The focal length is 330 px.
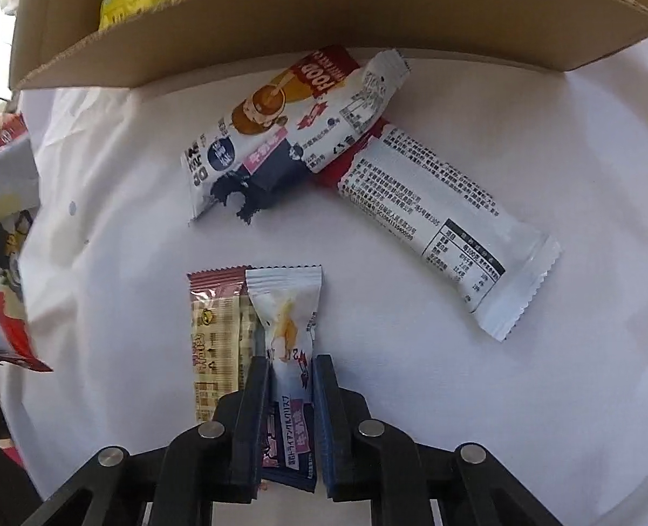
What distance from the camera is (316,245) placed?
0.127 metres

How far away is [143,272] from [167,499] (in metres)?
0.128

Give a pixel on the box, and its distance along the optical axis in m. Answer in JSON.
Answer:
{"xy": [332, 4], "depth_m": 0.087}

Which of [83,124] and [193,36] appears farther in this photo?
[83,124]

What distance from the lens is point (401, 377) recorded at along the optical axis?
4.42 inches

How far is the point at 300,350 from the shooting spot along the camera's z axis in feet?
0.382

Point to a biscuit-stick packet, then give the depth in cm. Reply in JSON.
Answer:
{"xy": [216, 338], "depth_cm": 12.7}

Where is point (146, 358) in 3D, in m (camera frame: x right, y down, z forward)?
(-0.088, 0.047, 0.144)

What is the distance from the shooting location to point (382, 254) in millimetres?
120

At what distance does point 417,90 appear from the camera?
120 mm

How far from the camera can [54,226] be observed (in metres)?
0.184

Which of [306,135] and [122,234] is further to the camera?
[122,234]

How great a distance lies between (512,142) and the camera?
0.108m

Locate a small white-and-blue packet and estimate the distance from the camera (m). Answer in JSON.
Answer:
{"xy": [285, 322], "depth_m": 0.117}

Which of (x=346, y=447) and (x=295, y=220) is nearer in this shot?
(x=346, y=447)

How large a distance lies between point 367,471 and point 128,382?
13.8 cm

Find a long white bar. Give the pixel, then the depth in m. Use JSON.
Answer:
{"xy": [450, 225], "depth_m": 0.106}

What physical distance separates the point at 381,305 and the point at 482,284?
0.120 feet

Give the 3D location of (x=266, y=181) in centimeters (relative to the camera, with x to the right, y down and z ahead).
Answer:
(-2.0, -2.9, 11.5)

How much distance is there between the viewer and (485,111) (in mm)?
112

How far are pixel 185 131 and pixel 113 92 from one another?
0.315 ft
